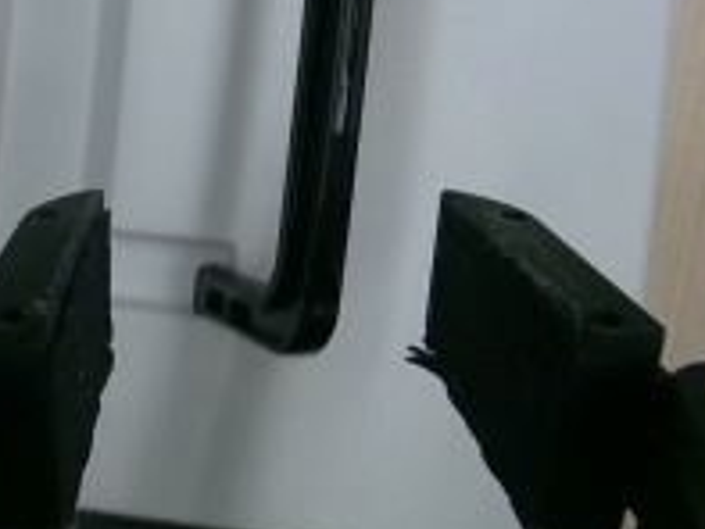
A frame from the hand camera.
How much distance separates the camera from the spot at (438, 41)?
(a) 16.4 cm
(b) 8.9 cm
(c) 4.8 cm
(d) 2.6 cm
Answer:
a
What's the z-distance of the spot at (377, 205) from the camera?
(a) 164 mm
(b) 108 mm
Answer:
a
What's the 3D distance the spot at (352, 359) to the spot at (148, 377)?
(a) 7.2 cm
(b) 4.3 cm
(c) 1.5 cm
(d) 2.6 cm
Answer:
b
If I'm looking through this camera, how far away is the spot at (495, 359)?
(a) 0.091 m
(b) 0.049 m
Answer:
a
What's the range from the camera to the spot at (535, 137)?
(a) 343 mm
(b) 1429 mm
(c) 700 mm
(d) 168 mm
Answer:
d
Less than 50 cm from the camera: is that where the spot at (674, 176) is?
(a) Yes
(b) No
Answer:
a
